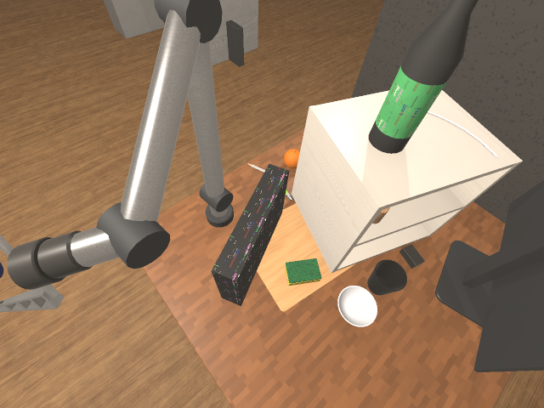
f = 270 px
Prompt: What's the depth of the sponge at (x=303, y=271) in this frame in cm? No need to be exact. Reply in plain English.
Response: I'd estimate 73 centimeters.

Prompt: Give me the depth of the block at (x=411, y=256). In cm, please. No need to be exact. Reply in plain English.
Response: Its depth is about 77 centimeters.

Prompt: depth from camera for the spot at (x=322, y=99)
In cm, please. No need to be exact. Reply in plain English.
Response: Roughly 232 centimeters.

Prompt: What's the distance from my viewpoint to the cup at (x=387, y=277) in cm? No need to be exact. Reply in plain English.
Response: That's 74 centimeters.

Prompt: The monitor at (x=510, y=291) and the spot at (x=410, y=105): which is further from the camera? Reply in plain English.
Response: The monitor at (x=510, y=291) is further away.

